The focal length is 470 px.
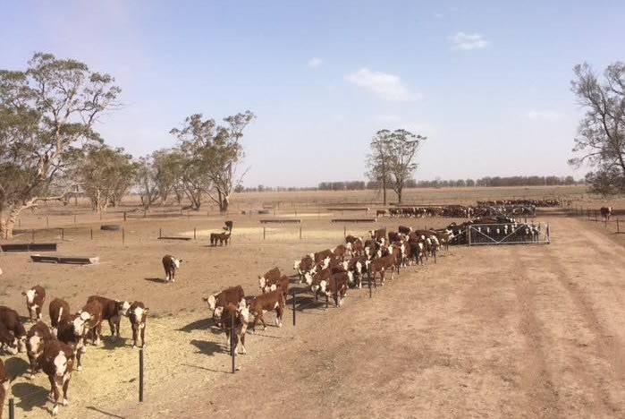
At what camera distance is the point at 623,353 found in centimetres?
1030

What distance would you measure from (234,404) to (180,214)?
58575 mm

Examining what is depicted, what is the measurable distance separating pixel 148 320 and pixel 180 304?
190 centimetres

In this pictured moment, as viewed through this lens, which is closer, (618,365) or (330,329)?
(618,365)

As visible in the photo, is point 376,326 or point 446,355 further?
point 376,326

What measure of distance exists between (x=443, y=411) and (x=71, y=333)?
306 inches

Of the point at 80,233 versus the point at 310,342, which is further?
the point at 80,233

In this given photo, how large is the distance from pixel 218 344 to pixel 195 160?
56.1 metres

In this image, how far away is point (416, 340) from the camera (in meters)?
11.7

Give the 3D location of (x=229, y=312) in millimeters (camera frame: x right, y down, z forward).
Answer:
(-2067, 2545, 11586)

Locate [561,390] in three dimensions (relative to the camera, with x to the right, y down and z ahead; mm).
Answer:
(4605, 3354, 8633)

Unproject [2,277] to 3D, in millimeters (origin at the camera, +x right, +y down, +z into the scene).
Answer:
(-13452, 2927, 20203)

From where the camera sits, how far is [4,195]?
36094 mm

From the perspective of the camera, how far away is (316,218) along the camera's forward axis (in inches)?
2014

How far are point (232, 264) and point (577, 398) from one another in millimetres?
16742

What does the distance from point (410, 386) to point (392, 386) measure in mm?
344

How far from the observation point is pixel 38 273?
20.9m

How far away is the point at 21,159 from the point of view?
37156mm

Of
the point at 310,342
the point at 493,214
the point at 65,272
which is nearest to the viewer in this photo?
the point at 310,342

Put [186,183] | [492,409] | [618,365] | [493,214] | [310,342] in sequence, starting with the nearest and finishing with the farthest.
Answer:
1. [492,409]
2. [618,365]
3. [310,342]
4. [493,214]
5. [186,183]

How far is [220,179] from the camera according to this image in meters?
66.1

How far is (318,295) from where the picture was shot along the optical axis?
16688 millimetres

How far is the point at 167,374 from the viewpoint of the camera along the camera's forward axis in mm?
9906
